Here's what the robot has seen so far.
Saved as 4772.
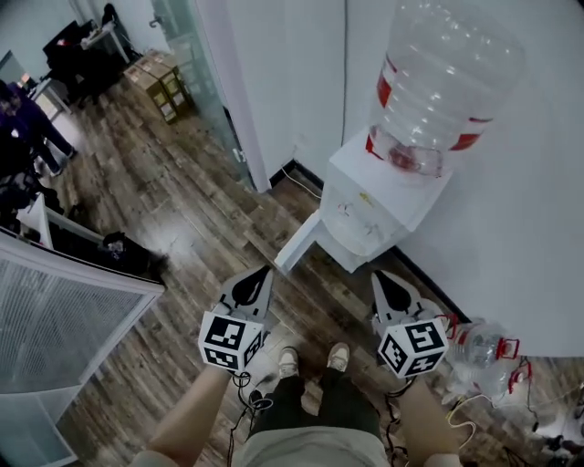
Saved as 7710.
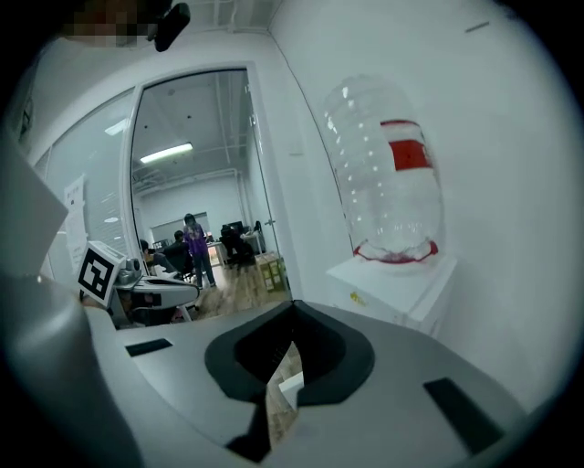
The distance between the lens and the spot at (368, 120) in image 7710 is 211 millimeters.
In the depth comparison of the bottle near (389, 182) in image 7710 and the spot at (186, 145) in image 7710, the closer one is the bottle near (389, 182) in image 7710.
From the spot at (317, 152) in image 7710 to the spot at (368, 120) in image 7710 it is 562 millimeters.
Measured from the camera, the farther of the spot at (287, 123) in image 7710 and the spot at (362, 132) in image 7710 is the spot at (287, 123) in image 7710.
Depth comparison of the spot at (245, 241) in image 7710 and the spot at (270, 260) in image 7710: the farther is the spot at (245, 241) in image 7710.
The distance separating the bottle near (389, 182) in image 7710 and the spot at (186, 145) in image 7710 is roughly 3548 millimeters.
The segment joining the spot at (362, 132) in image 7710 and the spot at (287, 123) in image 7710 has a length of 808 millimeters.
